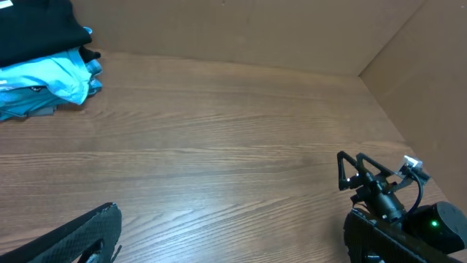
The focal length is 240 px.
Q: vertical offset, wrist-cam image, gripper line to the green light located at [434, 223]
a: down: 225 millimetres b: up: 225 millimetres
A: a
